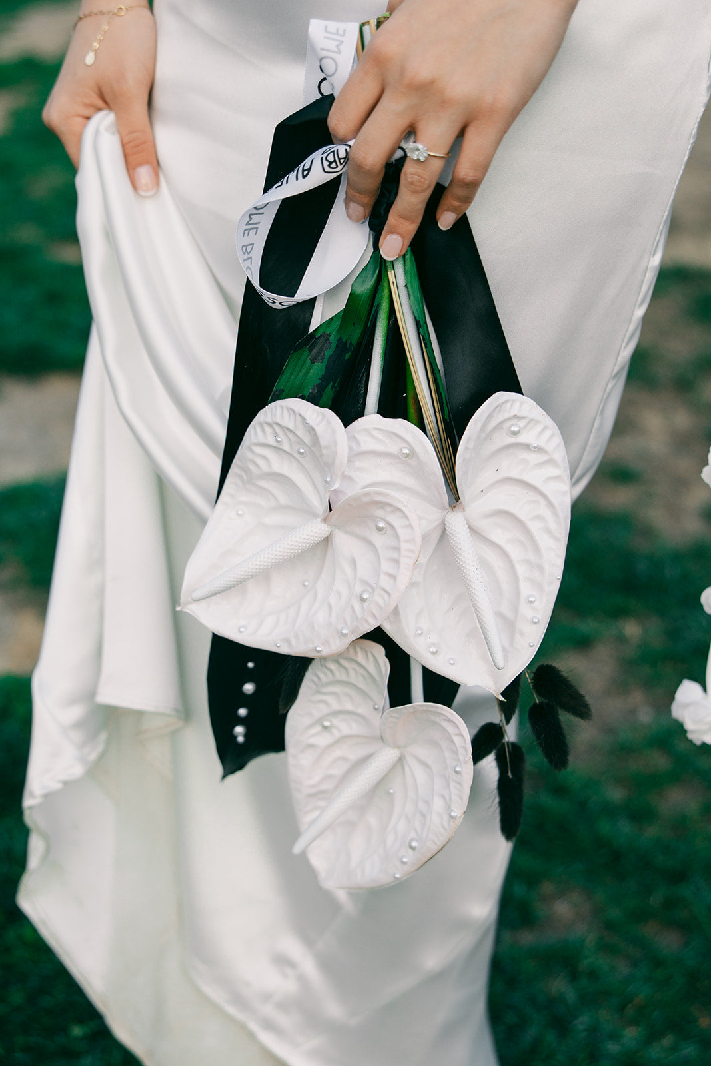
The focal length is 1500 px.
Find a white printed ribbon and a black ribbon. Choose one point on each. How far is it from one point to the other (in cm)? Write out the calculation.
White printed ribbon: pixel (309, 177), depth ~ 80.0 cm
Black ribbon: pixel (266, 362), depth ~ 85.6 cm
Difference across the image ~ 9.6 cm
Depth difference = 85.6 - 80.0 = 5.6 cm
Straight-line distance = sqrt(difference across the image**2 + depth difference**2) = sqrt(9.6**2 + 5.6**2) = 11.1 cm
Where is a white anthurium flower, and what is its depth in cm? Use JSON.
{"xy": [474, 535], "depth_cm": 76.9}
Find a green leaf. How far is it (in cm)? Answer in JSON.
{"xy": [332, 344], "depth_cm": 81.3}
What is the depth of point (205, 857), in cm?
105.9
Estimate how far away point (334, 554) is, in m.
0.766
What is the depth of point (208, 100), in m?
0.912
